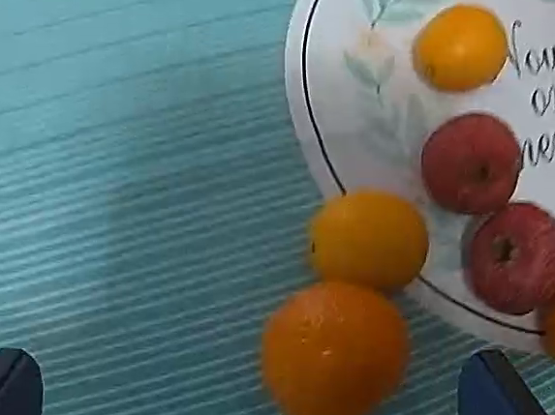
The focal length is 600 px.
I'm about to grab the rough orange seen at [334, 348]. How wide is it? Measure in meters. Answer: It measures about 0.039 meters.
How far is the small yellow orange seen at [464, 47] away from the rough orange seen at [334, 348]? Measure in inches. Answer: Close to 4.7 inches.
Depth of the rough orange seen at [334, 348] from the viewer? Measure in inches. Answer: Close to 5.5 inches.
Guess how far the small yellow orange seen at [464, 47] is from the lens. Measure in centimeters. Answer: 19.5 centimeters, roughly.
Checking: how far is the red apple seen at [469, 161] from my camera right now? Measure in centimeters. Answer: Somewhere near 17.4 centimeters.
